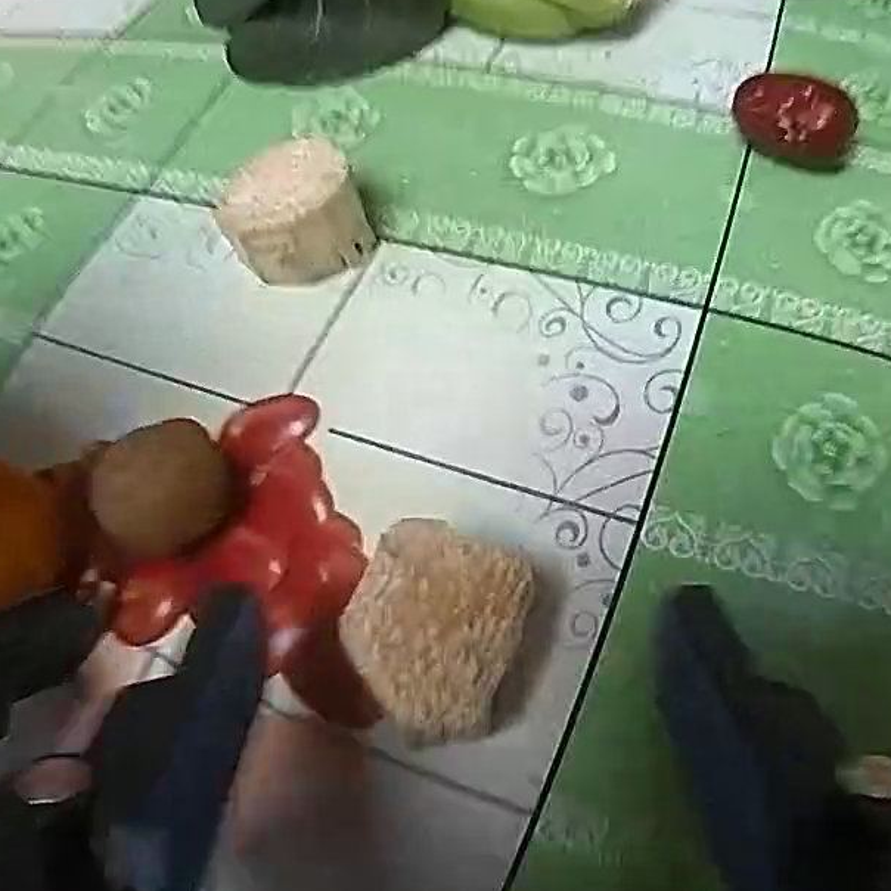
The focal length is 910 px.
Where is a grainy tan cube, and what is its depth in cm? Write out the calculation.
Pixel: (437, 608)
Edges: (396, 724), (466, 536)
Apparent size = √((466 - 396)² + (724 - 536)²) = 201 px
True size ≈ 2.8 cm
Distance from the camera = focal length · true size / apparent size = 910 · 2.8 / 201 = 12.7 cm
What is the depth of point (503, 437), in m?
0.16
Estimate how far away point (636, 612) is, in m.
0.14
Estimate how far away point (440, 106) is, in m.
0.21
